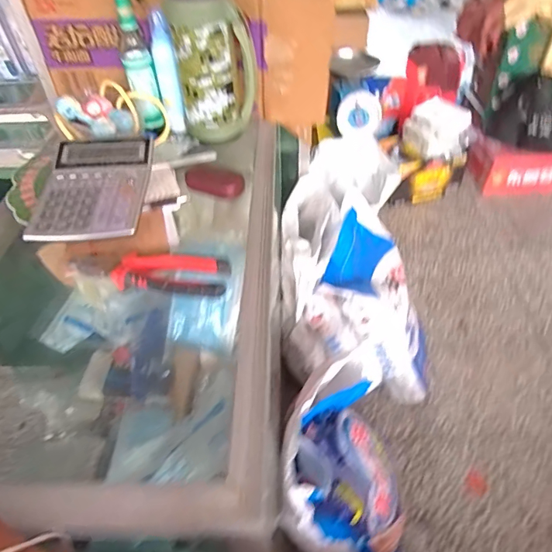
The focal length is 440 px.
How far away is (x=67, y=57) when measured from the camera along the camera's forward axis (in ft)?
2.39

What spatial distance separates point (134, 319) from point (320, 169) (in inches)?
33.32

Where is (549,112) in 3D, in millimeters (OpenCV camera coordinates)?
(1060, -633, 1652)

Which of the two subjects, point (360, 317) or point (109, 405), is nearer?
point (109, 405)

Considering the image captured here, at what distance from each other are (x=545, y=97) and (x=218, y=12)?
1.58 metres

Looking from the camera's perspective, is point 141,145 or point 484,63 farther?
point 484,63

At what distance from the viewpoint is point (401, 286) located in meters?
1.21

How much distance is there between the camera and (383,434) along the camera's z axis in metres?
1.31

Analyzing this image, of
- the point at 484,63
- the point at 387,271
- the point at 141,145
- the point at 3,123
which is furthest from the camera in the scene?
the point at 484,63

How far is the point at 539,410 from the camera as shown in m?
1.33

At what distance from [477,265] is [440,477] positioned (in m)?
0.83

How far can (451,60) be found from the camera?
194.2cm

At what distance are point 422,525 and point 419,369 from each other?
1.259ft

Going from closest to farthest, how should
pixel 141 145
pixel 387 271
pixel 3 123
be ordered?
pixel 141 145, pixel 3 123, pixel 387 271

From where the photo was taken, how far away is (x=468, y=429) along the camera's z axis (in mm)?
1301

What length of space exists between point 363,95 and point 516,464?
1.33m

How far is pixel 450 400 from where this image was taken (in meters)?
1.36

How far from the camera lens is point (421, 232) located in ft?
6.00

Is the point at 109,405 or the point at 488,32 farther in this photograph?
the point at 488,32

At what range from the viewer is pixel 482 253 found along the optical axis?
174.8 cm

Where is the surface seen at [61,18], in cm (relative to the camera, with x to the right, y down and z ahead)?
(-33.6, -40.4, 67.3)

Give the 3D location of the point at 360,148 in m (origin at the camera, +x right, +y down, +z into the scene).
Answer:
(0.269, -0.405, 1.370)

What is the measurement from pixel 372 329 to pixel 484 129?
1347 mm
